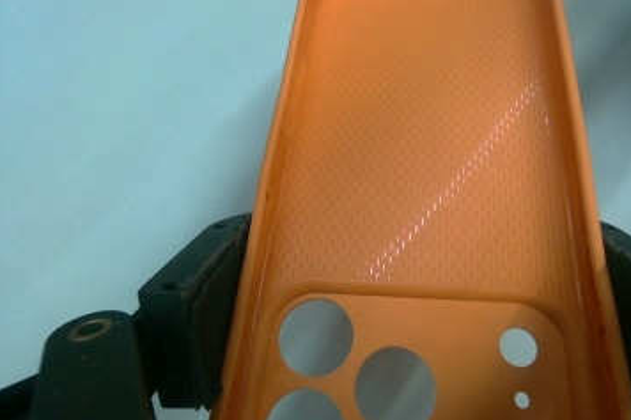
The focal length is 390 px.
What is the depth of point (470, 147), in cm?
9.0
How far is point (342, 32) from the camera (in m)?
0.106
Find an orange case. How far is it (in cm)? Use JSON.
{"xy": [426, 220], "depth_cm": 8.4}
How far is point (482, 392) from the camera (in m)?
0.069
